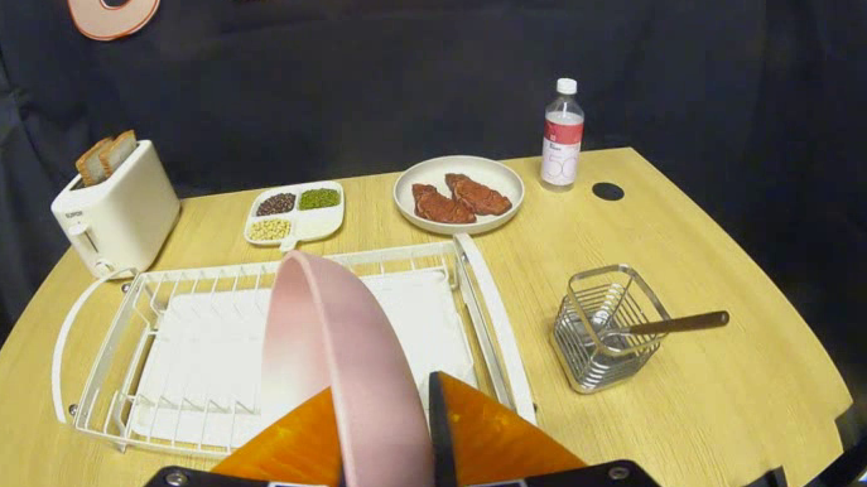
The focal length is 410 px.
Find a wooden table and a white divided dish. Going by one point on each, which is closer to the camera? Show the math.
Wooden table: at (711, 406), depth ≈ 25.7 cm
White divided dish: at (294, 213), depth ≈ 62.7 cm
Compare the depths: 25.7 < 62.7
Answer: wooden table
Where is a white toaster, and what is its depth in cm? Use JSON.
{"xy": [117, 210], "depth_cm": 47.2}
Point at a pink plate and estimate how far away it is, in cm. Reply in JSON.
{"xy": [345, 394], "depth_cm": 8.9}
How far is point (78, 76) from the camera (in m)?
0.651
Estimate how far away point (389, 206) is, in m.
0.650
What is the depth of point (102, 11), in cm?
56.7
